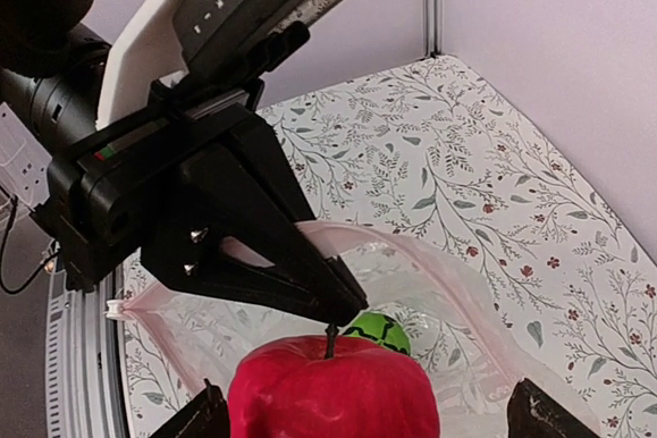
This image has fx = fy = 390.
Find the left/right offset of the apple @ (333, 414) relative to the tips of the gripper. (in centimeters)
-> left 1.0 centimeters
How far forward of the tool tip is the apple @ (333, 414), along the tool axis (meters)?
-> 0.005 meters
